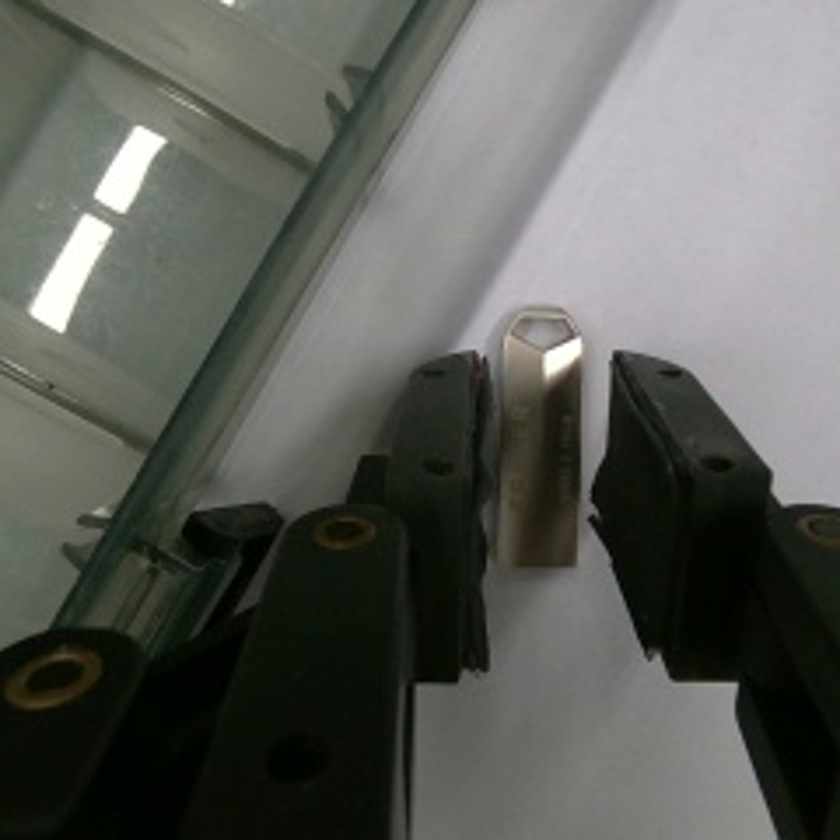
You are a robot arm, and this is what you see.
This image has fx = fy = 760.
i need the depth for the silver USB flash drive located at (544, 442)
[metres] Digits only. 0.105
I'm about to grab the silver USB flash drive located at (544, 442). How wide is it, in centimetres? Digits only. 1.1
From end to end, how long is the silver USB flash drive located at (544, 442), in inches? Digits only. 1.4
